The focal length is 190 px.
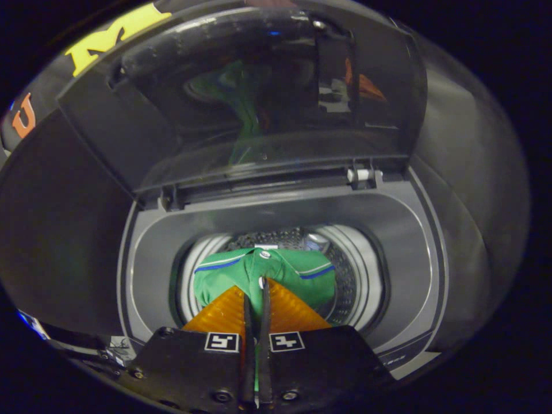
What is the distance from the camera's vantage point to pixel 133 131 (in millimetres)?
145

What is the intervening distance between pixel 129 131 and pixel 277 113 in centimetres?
16.7

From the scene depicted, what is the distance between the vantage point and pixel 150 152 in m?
0.173

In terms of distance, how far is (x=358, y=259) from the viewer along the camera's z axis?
8.39 inches

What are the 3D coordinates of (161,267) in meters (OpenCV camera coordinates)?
(-0.139, 0.086, 0.185)

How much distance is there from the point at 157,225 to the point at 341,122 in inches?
9.51

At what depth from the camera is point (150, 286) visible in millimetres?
161

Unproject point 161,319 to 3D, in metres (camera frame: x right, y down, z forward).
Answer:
(-0.125, 0.148, 0.139)

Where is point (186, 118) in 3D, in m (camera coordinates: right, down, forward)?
(-0.087, -0.103, 0.148)

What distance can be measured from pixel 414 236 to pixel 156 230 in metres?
0.292

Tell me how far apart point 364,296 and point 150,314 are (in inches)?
9.86

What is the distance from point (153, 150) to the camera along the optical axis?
173mm

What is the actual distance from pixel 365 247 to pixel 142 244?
276mm

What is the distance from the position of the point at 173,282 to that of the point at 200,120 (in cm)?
22.0

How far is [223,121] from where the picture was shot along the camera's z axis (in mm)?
160

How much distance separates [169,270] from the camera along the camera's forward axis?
191 millimetres

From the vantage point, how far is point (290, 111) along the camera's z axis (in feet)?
0.513

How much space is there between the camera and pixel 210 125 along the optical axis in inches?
6.33
